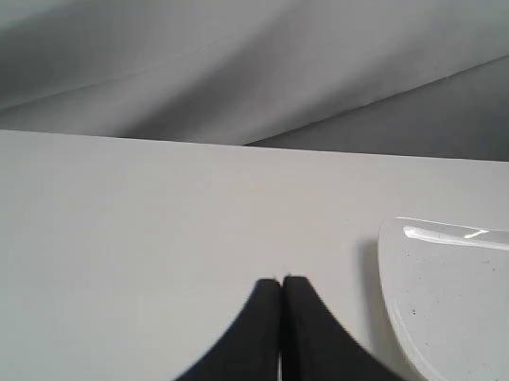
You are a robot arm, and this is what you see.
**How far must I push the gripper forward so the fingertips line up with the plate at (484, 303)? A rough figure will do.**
~0.26 m

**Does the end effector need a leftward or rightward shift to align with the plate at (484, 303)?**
Right

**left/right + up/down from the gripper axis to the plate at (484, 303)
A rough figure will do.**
Right by 0.18 m, down by 0.15 m

